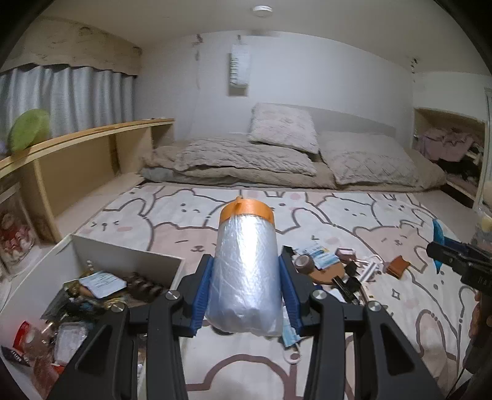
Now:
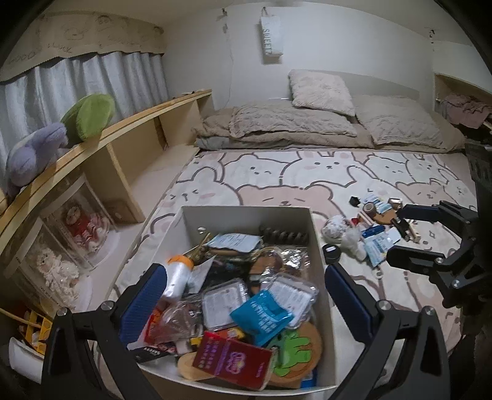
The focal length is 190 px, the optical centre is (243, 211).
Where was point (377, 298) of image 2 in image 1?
[281, 391]
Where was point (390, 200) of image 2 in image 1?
[338, 251]
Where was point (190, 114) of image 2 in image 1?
[143, 141]
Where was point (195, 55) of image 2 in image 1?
[164, 81]
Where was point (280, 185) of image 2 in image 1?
[203, 226]
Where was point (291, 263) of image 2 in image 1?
hidden
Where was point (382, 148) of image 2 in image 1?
[345, 189]
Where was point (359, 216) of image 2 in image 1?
hidden
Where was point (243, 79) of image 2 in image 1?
[206, 110]
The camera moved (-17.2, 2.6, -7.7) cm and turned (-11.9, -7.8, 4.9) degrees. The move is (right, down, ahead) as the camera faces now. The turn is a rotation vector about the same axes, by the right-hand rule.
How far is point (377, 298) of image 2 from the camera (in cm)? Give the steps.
In image 1: (281, 391)
Lens distortion: too large to triangulate
Depth ≈ 27.6 cm
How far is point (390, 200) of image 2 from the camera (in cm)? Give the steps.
In image 1: (338, 251)
Lens distortion: too large to triangulate
Depth ≈ 46.2 cm
